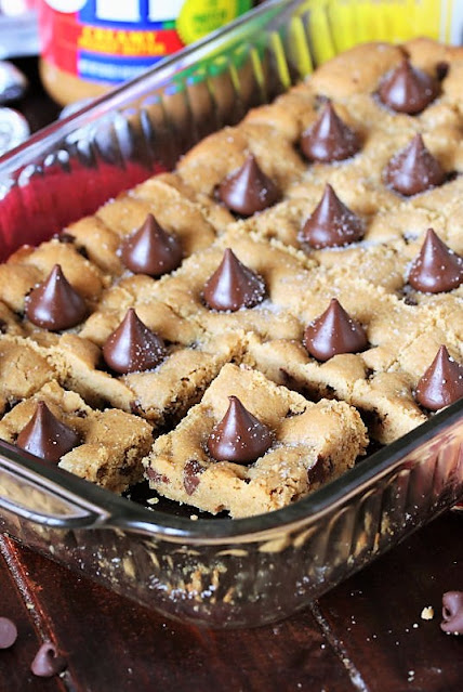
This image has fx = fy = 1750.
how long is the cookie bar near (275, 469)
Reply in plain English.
It's about 0.07 m long.
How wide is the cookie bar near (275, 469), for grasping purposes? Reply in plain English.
0.05 m
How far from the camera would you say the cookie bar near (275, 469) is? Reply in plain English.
0.56 m, roughly.
